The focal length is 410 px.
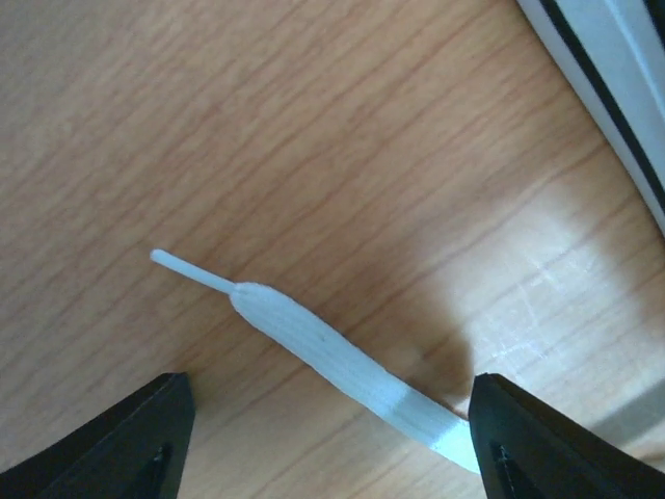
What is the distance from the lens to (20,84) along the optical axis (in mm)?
81

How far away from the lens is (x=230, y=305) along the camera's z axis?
93 millimetres

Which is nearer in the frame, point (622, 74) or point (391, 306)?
point (622, 74)

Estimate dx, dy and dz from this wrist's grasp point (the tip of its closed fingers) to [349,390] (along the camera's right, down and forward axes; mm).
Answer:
(4, -1, 4)

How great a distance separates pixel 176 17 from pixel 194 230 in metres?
0.043

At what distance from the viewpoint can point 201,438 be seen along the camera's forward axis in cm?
10.0

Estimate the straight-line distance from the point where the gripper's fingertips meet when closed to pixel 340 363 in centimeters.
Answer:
0.8

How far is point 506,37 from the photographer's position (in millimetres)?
84

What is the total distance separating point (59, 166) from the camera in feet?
0.278

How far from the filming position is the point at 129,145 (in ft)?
0.278

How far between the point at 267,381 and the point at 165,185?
0.051 metres

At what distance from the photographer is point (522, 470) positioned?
2.50 inches

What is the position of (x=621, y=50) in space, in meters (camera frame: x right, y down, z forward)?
(0.051, -0.035, 0.070)

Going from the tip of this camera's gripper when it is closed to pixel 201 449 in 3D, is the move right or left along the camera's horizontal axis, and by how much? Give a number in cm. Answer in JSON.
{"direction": "left", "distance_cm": 3.2}

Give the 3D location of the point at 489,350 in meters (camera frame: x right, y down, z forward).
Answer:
(0.039, 0.024, 0.099)

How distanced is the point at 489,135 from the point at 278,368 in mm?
72

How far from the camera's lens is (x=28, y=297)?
90mm

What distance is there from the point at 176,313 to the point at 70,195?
34 mm

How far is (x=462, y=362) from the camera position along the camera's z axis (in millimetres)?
99

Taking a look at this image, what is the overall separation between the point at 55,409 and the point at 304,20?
0.105 metres

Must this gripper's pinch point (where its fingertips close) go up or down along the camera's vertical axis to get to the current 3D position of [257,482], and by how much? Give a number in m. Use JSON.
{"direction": "down", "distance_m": 0.025}

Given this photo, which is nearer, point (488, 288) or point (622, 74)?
point (622, 74)

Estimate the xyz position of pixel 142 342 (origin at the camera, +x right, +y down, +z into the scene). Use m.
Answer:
(-0.043, 0.021, 0.094)

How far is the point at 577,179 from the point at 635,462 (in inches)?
2.33
